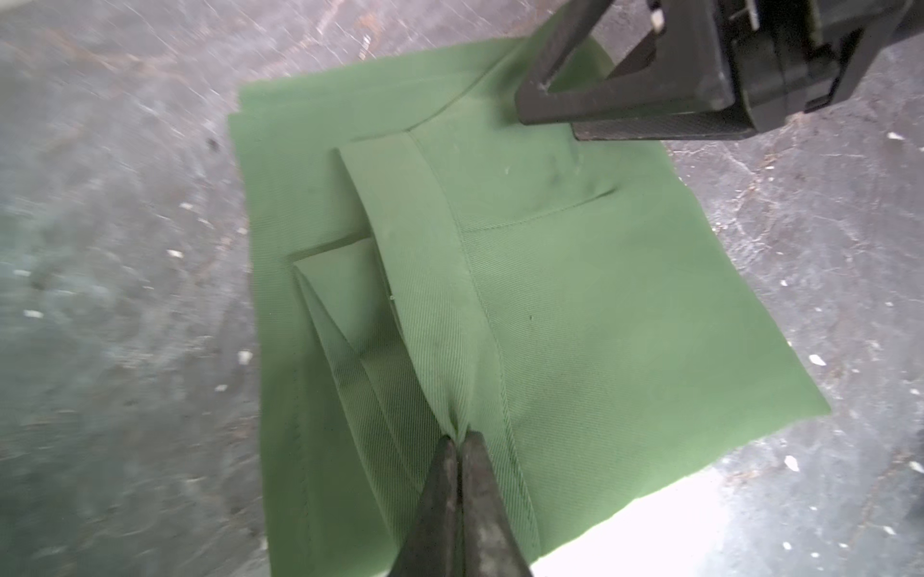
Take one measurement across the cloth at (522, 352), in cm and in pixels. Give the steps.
True size ≈ 25.5 cm
Edges: (463, 45), (560, 544)
Apparent size = √((560 - 463)² + (544 - 45)²) = 508 px
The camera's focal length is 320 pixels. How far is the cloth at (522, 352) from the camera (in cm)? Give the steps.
Distance from the camera = focal length × true size / apparent size = 320 × 25.5 / 508 = 16.1 cm
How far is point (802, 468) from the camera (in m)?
0.150
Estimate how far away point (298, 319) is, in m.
0.160
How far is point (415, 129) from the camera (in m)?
0.185
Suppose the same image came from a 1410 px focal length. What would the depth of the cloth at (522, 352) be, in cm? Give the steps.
Distance from the camera = focal length × true size / apparent size = 1410 × 25.5 / 508 = 70.8 cm
